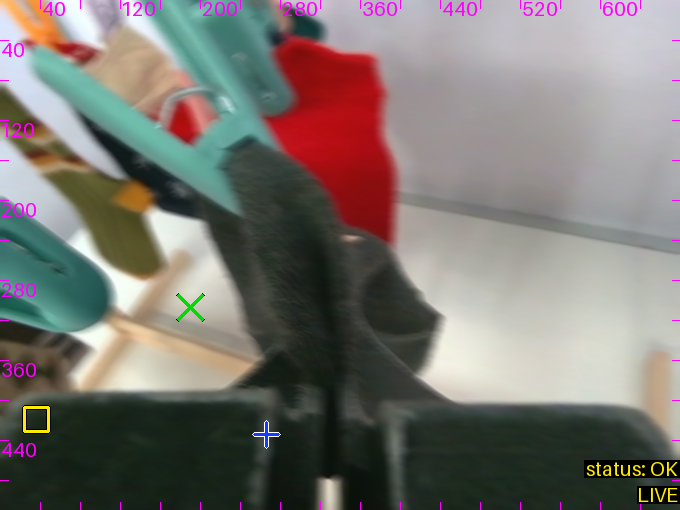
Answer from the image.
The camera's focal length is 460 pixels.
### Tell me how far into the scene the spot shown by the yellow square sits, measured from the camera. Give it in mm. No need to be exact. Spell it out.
thirty-three millimetres

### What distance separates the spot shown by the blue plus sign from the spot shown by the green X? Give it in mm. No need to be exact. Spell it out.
six hundred seven millimetres

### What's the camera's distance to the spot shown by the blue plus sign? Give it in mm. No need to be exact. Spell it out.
thirty-three millimetres

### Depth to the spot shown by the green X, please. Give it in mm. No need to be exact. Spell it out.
six hundred six millimetres

